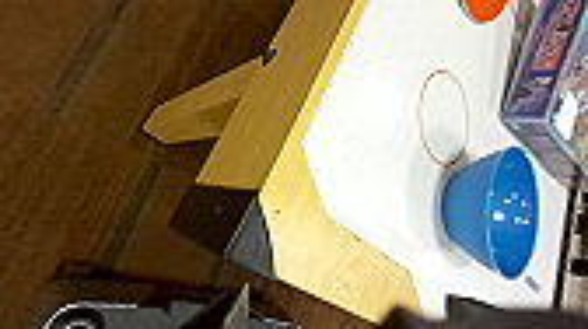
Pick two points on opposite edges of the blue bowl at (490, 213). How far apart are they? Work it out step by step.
True size ≈ 12.6 cm
Opposite edges: (490, 155), (490, 267)
Size in pixels = 267 − 155 = 112 px
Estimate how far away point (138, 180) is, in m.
0.921
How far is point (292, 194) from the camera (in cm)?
25.2
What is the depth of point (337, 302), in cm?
28.3
